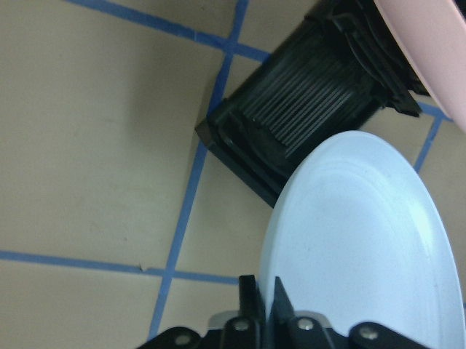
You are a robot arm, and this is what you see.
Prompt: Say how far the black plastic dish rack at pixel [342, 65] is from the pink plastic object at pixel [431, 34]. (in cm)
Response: around 13.9 cm

